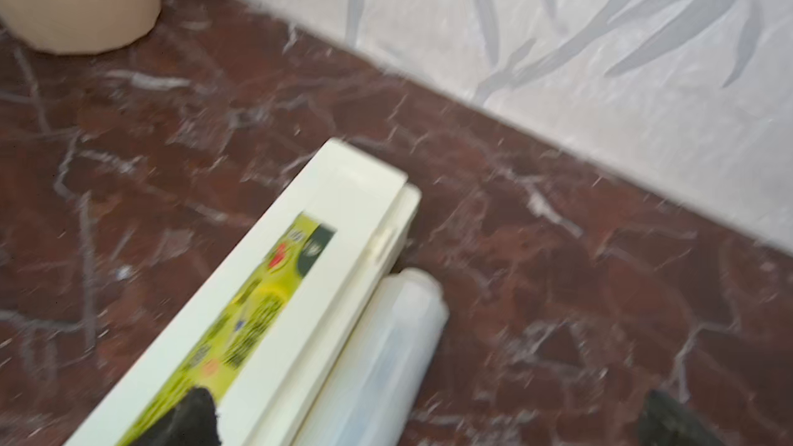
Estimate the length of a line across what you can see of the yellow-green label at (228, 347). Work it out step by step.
Real span ~ 2.9 cm
Edge pixels: (207, 330), (245, 361)
Span in pixels = sqrt((245 - 207)**2 + (361 - 330)**2) = 49 px
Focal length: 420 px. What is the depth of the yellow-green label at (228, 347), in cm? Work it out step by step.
Depth = focal length * real span / span in pixels = 420 * 2.9 / 49 = 24.9 cm
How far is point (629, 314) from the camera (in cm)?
40.2
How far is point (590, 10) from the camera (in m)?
0.465
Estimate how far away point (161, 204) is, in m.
0.382
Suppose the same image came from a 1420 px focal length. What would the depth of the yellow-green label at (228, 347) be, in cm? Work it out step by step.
Depth = focal length * real span / span in pixels = 1420 * 2.9 / 49 = 84.0 cm
